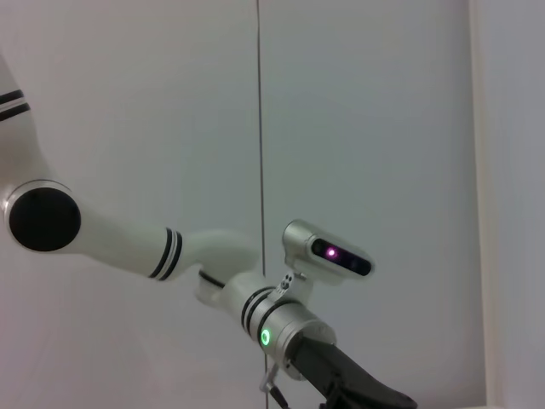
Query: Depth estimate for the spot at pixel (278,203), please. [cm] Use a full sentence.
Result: Along the camera's viewing axis, the spot at pixel (278,203) is 75.4 centimetres out.
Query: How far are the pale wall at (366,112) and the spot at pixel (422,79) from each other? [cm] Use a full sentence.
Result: The actual distance between the pale wall at (366,112) and the spot at pixel (422,79) is close to 10.4 centimetres.
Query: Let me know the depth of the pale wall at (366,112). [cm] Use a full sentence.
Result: The pale wall at (366,112) appears at a camera distance of 78.2 centimetres.
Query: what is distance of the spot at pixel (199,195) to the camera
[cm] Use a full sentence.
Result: Seen from the camera, the spot at pixel (199,195) lies at a depth of 73.6 centimetres.
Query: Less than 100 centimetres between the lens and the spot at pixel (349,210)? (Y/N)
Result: Y
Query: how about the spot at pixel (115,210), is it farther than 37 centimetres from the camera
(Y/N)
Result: Y
